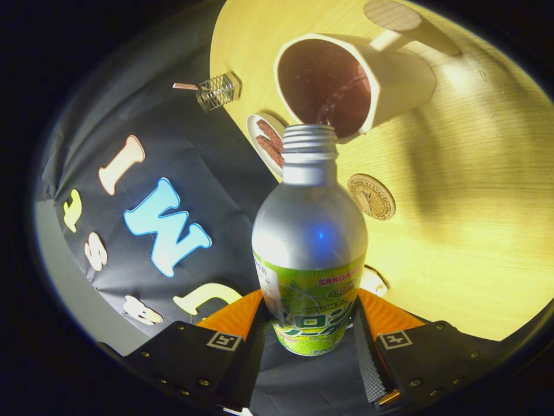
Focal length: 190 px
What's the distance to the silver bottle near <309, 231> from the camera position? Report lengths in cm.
7.8

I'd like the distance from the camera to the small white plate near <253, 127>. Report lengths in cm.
47.7

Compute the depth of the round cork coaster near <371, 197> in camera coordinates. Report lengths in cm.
28.5

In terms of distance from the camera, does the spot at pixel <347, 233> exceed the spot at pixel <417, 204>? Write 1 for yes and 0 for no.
0

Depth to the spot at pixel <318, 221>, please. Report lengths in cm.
7.9

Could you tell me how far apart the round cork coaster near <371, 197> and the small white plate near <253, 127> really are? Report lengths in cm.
37.8

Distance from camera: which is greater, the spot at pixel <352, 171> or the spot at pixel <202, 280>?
spot at pixel <202, 280>

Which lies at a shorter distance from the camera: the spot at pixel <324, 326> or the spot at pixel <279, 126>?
spot at pixel <324, 326>

